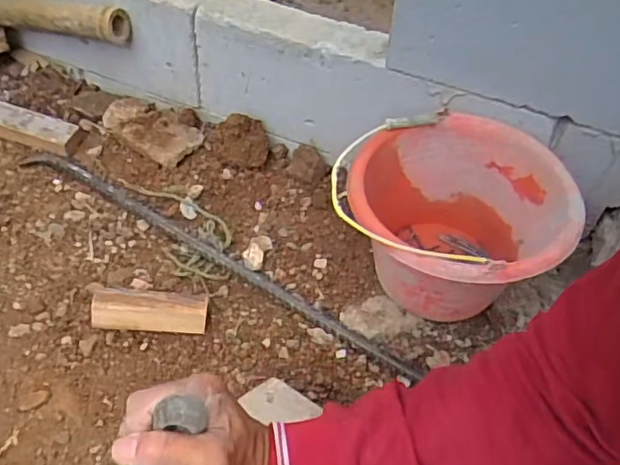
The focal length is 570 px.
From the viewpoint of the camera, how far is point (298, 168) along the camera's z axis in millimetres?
1014

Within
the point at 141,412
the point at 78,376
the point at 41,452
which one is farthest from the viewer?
the point at 78,376

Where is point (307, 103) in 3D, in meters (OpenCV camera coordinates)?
(-0.004, -0.224, 0.985)

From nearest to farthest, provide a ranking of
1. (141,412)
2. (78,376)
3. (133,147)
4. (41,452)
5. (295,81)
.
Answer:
(141,412) < (41,452) < (78,376) < (295,81) < (133,147)

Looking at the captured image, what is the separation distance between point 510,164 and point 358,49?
0.968 ft

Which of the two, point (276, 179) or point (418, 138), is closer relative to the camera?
point (418, 138)

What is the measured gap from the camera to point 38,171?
1012mm

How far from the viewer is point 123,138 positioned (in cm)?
106.9

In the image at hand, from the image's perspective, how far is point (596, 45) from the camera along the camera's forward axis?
72.8cm

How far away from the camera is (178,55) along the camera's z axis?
1033mm

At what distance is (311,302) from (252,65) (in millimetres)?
423

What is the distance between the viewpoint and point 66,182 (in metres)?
0.996

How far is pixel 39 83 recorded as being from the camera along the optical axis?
1.170m

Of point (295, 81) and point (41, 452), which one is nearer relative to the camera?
point (41, 452)

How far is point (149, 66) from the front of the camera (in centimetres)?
109.0

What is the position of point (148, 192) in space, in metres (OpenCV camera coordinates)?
(-0.284, -0.070, 1.000)

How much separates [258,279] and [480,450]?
1.728ft

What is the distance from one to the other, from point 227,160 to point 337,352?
41.7 centimetres

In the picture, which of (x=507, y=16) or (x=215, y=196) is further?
(x=215, y=196)

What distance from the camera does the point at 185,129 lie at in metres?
1.080

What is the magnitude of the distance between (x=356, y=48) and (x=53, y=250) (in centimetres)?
56.3

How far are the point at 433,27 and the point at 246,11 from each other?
1.071 ft

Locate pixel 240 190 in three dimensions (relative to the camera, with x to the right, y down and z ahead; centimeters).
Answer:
(-12.4, -7.4, 101.2)
